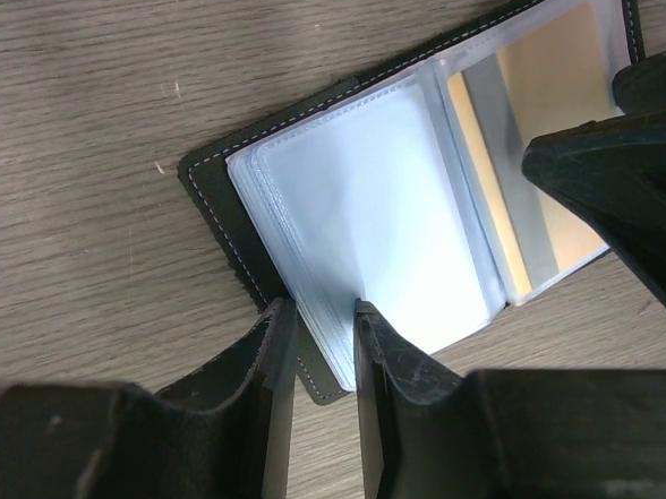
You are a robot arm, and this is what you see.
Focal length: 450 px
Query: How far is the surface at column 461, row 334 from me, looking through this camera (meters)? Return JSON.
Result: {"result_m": 0.166}
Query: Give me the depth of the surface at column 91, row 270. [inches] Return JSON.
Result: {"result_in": 5.2}
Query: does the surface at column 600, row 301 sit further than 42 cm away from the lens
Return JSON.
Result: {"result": false}
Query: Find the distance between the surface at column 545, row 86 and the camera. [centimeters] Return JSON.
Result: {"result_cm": 14.3}
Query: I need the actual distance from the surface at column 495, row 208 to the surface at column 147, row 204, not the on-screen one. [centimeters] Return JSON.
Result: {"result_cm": 11.2}
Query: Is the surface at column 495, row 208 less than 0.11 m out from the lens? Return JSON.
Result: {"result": false}
